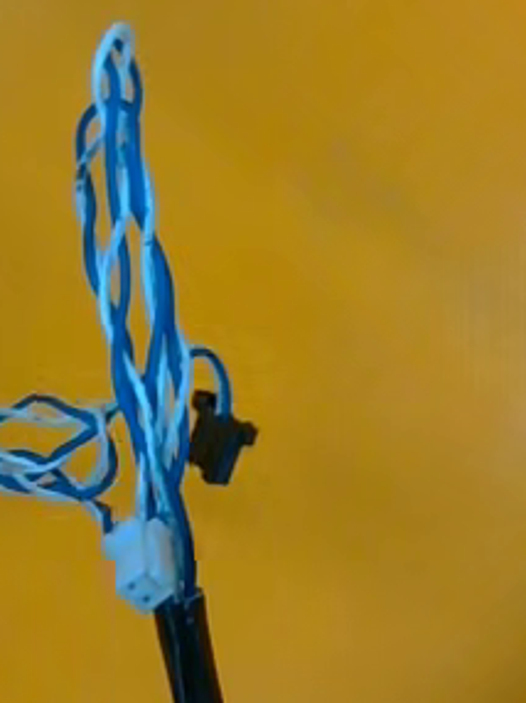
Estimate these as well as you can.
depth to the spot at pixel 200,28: 18.9 cm
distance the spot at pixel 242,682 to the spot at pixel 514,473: 7.8 cm
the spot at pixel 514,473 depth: 21.1 cm
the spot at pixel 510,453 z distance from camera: 21.0 cm
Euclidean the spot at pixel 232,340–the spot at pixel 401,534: 5.7 cm
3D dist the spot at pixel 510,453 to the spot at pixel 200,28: 10.8 cm
